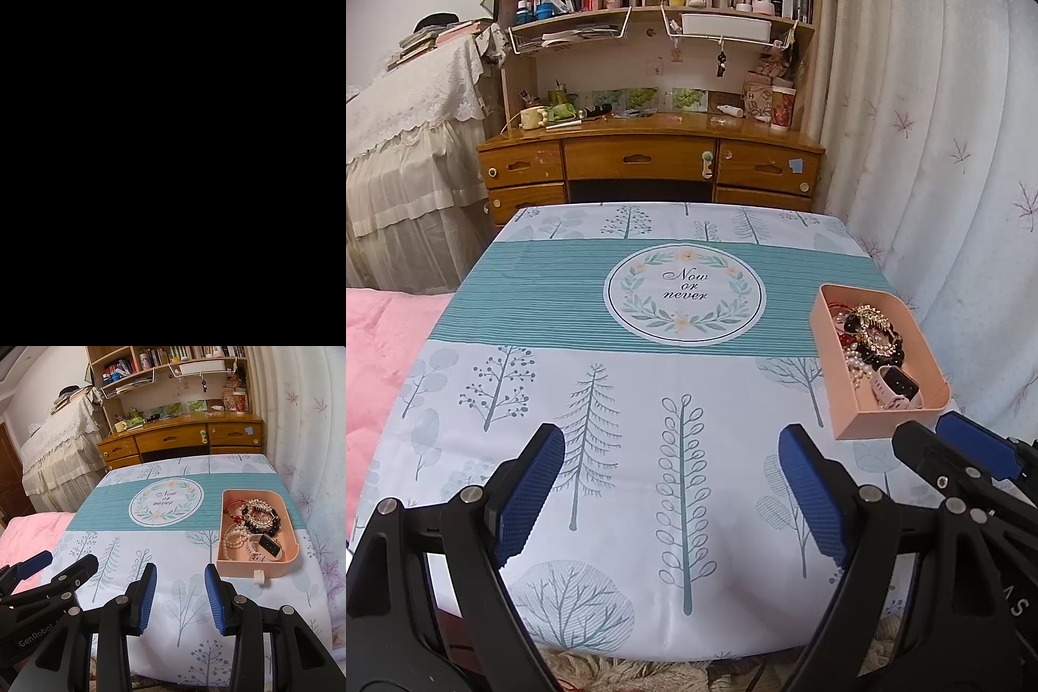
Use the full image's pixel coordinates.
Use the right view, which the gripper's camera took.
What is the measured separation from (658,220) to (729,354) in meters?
0.314

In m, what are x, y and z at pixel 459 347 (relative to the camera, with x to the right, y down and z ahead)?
(-0.274, 0.004, 0.316)

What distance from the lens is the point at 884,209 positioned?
633mm

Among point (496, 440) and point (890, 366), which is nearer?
point (496, 440)

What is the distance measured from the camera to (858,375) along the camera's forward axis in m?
0.320

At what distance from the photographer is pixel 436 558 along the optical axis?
0.534ft

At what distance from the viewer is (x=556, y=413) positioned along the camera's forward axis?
0.277 m

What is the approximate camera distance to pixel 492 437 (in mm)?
251

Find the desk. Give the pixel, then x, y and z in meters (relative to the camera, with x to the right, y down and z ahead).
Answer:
[629,404], at (-0.057, 0.053, 0.291)

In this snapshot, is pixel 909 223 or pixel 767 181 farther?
pixel 767 181

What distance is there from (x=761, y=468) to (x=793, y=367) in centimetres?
12.0

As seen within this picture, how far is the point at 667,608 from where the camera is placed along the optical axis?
0.175 meters

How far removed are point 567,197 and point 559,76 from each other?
73.1cm

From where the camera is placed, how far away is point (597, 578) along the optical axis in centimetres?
18.6

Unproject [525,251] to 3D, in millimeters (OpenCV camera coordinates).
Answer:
(-262, -149, 454)

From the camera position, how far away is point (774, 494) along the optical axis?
241 millimetres

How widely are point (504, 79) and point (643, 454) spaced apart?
141.3cm

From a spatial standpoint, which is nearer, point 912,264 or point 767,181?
point 912,264
